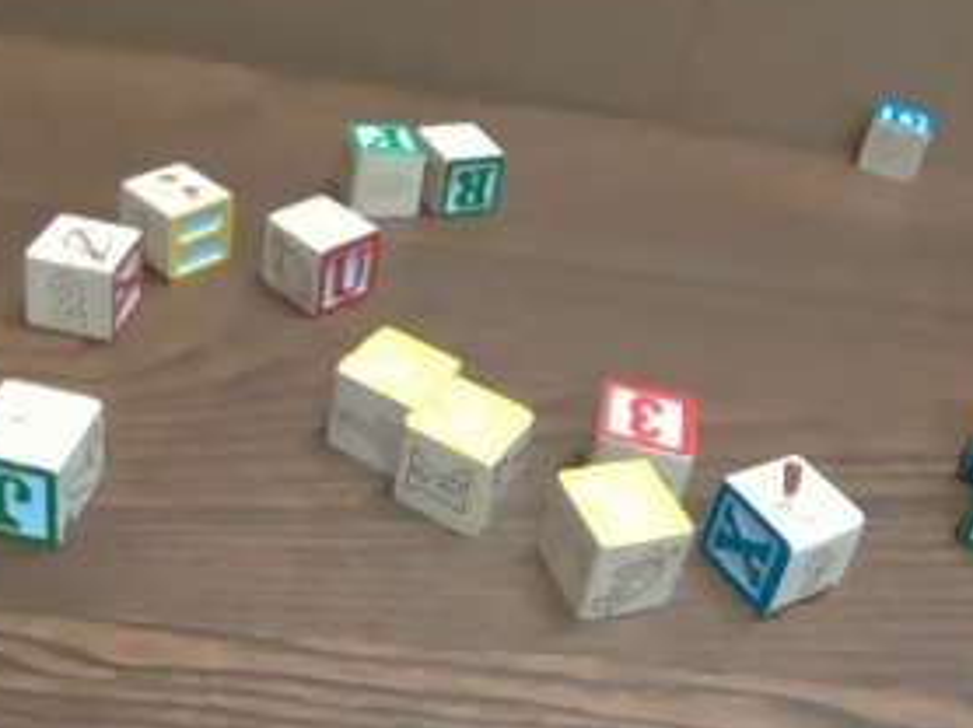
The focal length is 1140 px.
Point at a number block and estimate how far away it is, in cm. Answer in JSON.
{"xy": [26, 449], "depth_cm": 30.0}
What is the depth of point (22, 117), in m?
0.524
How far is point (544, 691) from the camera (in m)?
0.296
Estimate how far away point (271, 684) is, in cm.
28.5
